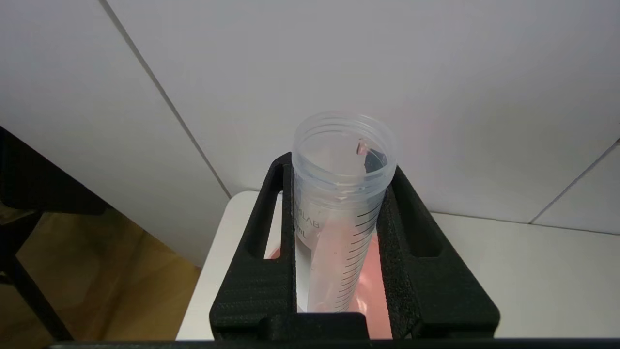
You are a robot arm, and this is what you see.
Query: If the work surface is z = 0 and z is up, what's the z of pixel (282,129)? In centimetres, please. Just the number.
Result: 13.9
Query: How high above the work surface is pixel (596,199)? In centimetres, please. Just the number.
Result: 6.6
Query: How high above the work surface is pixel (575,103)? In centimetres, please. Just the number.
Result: 19.0
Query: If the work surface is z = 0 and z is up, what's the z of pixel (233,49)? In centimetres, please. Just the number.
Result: 23.2
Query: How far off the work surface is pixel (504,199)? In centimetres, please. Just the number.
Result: 4.7
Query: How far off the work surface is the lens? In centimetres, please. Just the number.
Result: 38.2
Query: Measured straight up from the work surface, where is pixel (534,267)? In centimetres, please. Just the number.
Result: 0.0
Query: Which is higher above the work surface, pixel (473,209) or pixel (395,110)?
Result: pixel (395,110)
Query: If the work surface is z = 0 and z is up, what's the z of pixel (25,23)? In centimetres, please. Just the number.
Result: 25.9
